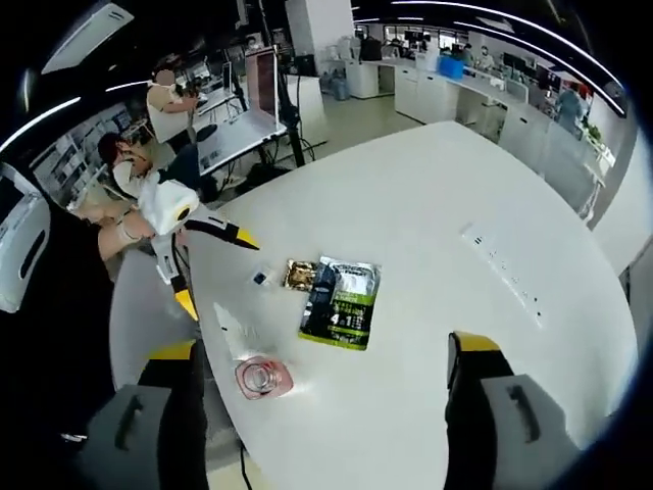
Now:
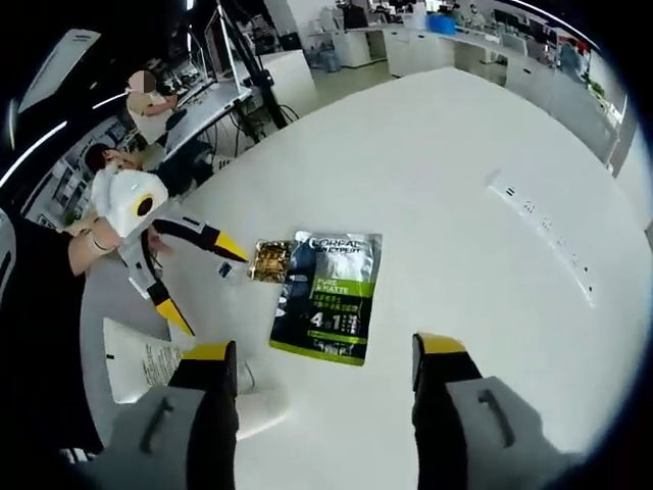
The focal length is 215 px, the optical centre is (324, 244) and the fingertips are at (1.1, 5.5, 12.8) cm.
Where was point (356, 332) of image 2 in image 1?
[362, 328]
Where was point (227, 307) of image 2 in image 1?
[261, 306]
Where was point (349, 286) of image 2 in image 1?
[358, 297]
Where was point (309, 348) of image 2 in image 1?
[328, 338]
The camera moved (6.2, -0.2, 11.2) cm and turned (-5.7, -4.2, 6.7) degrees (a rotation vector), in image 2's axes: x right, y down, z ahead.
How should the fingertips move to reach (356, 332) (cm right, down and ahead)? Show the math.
Same point in image 1: (362, 328)
Lens distortion: small
With the camera's turn undone = (362, 328) rotated by (5.7, 4.2, -6.7) degrees = (385, 300)
Shift in y = 300 − 332 = -32 px
Pixels from centre = 300 − 244 = 56 px
Depth = (focal length × move down − pixels from centre × move ahead) / shift = (215 × (-0.2) − 56 × 11.2) / (-32) = (-43 − 627.2) / (-32) = -670.2 / (-32) = 20.9 cm
Right of the camera ≈ 3.3 cm
Down from the camera ≈ 9.2 cm
From the fingertips = (right, down, depth) − fingertips = (3.3, 9.2, 20.9) − (1.1, 5.5, 12.8) = (2.2, 3.7, 8.1) cm
Between the fingers? no
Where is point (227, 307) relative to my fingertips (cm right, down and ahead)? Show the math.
Same point in image 1: (261, 306)
Lens distortion: too large to triangulate
Estimated depth ≈ 27.4 cm
Right of the camera ≈ -13.9 cm
Down from the camera ≈ 9.0 cm
From the fingertips = (right, down, depth) − fingertips = (-13.9, 9.0, 27.4) − (1.1, 5.5, 12.8) = (-15.0, 3.5, 14.6) cm
Between the fingers? no
